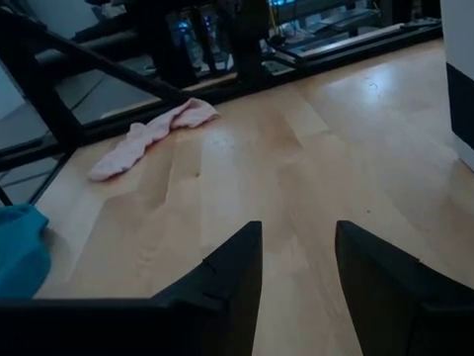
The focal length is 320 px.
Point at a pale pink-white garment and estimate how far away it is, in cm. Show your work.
Pixel: (194, 113)
Edge pixels: (90, 170), (205, 102)
Size in pixels = √((205 − 90)² + (170 − 102)²) = 134 px
True size ≈ 21.3 cm
Distance from the camera = focal length × true size ÷ size in pixels = 320 × 21.3 ÷ 134 = 50.9 cm
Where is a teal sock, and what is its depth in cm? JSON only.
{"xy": [14, 223], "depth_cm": 35.8}
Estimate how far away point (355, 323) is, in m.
0.088
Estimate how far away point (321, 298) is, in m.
0.220
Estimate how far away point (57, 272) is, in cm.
31.2
